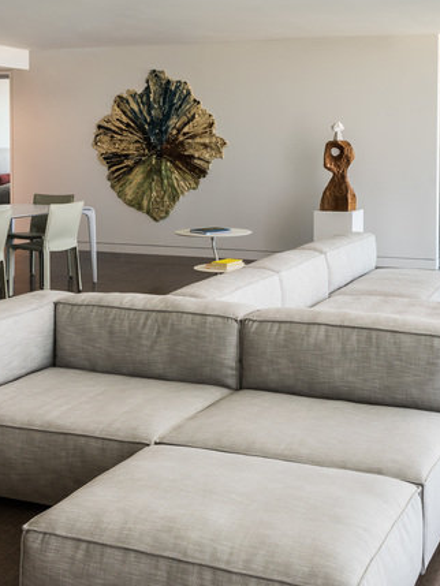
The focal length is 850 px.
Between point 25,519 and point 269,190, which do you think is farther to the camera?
point 269,190

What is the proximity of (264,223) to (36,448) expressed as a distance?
6542mm

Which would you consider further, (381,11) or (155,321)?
(381,11)

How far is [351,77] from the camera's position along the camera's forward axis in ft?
27.2

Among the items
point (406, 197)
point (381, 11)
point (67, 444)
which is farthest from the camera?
point (406, 197)

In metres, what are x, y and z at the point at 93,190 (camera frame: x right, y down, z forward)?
(-1.43, -1.17, 9.73)

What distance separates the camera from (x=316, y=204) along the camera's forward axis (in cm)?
871

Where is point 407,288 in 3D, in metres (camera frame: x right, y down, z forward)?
(1.00, -0.02, 4.48)

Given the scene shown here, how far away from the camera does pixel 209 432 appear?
2.47 m

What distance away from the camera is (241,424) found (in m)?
2.51

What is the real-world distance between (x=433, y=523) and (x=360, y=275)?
2893mm

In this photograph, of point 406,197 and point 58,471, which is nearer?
point 58,471

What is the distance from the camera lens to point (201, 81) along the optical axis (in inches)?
355

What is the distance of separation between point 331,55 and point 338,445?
6.70m

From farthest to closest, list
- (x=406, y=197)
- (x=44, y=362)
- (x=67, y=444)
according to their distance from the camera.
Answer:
(x=406, y=197), (x=44, y=362), (x=67, y=444)

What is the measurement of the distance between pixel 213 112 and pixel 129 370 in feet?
20.9

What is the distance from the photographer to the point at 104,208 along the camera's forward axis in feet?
31.8

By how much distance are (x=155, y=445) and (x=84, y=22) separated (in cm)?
584

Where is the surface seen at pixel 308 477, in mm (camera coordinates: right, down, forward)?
(216, 443, 2098)

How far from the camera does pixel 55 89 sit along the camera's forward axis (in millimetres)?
9686

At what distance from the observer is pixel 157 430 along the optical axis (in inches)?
99.5

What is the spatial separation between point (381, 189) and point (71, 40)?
3.56 m

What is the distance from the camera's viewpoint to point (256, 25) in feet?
24.6
